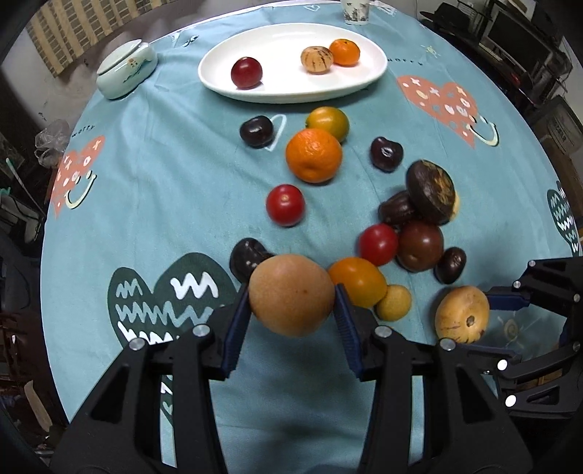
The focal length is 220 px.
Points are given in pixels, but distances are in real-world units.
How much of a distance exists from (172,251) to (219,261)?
0.151 feet

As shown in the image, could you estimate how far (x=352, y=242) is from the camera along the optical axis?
0.563ft

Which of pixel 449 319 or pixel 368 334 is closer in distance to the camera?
pixel 368 334

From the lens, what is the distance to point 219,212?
0.604 ft

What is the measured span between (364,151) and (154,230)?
21.3 cm

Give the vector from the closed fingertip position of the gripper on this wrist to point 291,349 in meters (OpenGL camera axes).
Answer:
(0.000, -0.051, -0.015)

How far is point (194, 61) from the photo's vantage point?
0.281 metres

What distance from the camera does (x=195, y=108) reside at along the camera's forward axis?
23.2 cm

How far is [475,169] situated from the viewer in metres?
0.190

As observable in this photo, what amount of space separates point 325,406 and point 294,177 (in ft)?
0.623

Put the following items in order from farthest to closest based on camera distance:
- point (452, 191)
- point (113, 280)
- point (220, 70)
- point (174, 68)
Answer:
point (174, 68) > point (220, 70) > point (113, 280) > point (452, 191)

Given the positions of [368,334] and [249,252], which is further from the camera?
[249,252]

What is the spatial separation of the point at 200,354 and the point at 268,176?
0.157 metres

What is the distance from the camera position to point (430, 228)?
136mm

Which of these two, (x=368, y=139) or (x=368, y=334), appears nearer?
(x=368, y=334)

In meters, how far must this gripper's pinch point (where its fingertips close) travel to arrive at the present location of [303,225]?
0.062

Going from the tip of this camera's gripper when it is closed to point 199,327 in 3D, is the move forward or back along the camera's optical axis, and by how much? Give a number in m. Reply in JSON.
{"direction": "back", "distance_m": 0.054}

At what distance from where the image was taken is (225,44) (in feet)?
0.820

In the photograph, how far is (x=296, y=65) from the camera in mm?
246

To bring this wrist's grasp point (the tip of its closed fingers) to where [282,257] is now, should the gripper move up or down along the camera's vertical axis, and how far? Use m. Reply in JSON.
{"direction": "up", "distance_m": 0.022}

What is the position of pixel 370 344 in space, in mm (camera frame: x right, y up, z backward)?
(29, -42, -73)

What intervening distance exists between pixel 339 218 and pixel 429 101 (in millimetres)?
223

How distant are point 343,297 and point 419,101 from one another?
0.889 feet

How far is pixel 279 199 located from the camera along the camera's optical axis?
0.157 m

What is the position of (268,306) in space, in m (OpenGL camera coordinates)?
(-0.011, -0.035, -0.099)

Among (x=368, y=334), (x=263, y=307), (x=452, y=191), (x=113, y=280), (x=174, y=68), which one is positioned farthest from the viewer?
(x=174, y=68)

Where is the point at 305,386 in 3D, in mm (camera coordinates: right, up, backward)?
(10, -113, -135)
